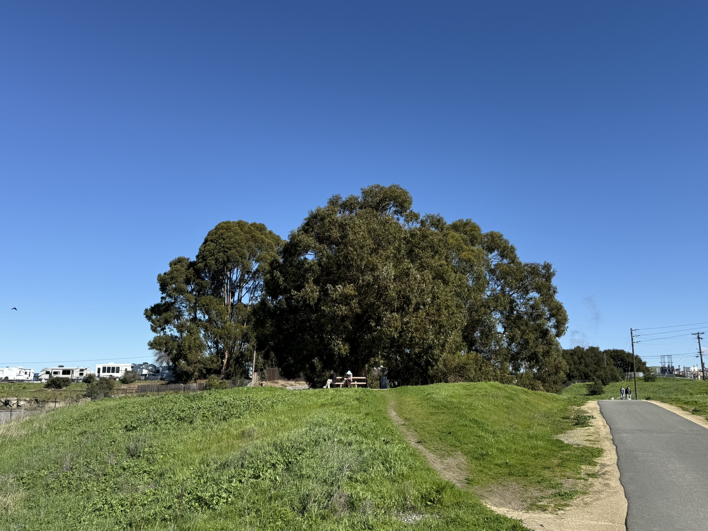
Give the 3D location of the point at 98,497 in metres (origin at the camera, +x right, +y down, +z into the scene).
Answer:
(-5.60, 5.10, 11.44)

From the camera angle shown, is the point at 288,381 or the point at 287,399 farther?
the point at 288,381

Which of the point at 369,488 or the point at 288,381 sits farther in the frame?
the point at 288,381

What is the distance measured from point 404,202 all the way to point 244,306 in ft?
81.0

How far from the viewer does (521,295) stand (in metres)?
46.2

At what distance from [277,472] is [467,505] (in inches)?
158

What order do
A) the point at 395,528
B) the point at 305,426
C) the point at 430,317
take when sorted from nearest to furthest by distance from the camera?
the point at 395,528 → the point at 305,426 → the point at 430,317

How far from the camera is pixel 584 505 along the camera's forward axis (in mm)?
9680

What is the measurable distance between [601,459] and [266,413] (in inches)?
407

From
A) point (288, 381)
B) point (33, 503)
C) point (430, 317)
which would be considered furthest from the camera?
point (288, 381)

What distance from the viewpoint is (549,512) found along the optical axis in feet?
31.0

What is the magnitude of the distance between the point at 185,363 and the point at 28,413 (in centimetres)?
1908

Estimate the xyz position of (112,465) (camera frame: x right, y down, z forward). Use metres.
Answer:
(-6.47, 5.37, 13.96)

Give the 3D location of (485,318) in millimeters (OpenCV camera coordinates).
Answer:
(10589, 4233, 41844)

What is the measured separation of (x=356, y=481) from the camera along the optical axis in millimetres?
10609

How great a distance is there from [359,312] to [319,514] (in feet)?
67.3

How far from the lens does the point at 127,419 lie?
802 inches

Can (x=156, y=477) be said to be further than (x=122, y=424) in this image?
No

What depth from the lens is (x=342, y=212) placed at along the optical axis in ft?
117

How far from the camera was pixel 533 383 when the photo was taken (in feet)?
144

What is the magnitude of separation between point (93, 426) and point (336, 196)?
68.8 feet

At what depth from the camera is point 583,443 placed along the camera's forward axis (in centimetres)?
1598

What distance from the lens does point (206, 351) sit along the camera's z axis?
171 feet
